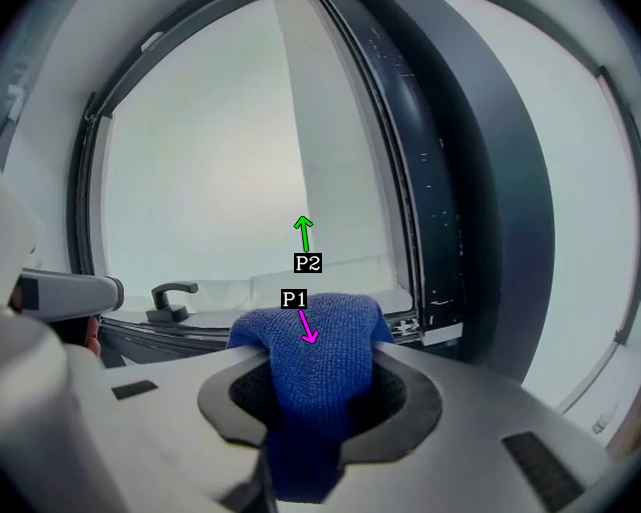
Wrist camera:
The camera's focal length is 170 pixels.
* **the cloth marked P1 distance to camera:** 6.8 centimetres.
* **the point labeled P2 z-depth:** 20.8 centimetres.
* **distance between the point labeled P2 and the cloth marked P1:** 16.5 centimetres.
